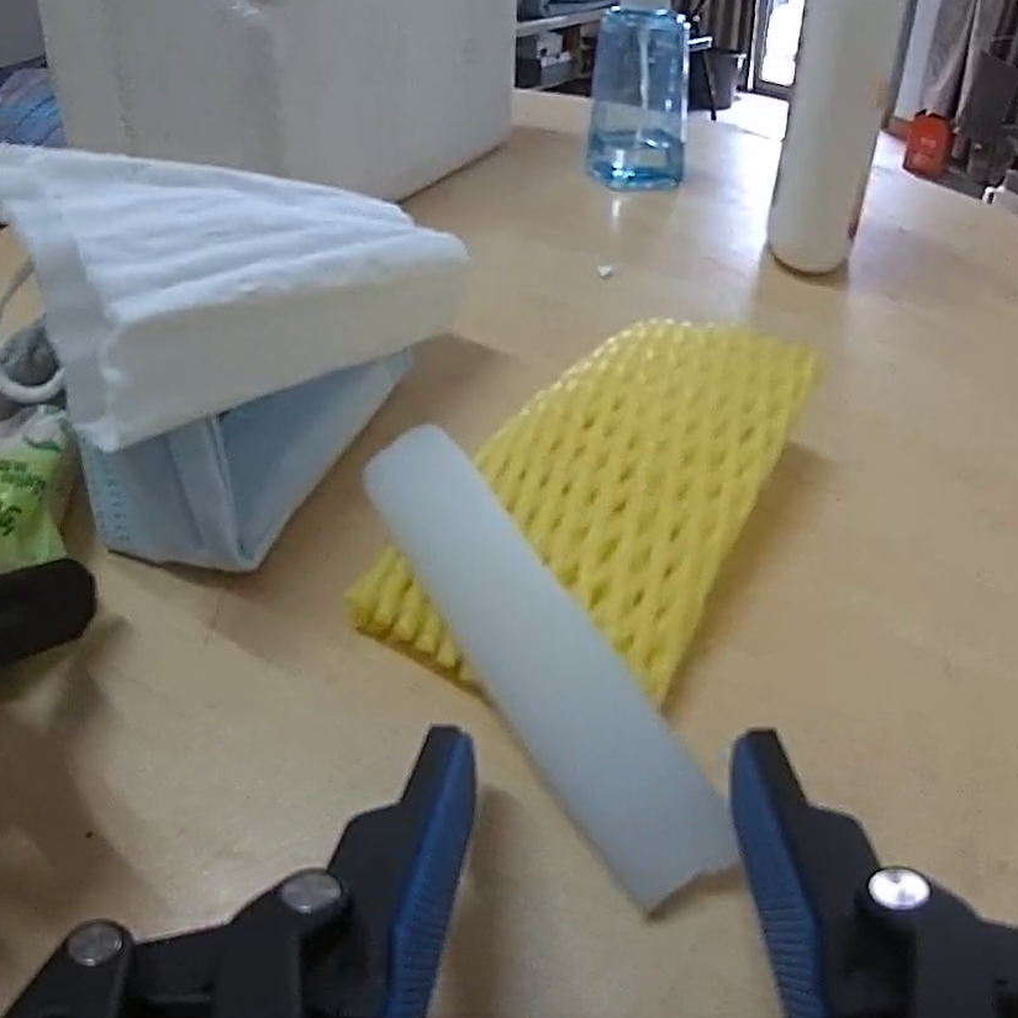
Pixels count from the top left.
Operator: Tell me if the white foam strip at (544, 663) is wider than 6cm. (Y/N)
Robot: N
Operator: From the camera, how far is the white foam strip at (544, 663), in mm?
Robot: Approximately 130mm
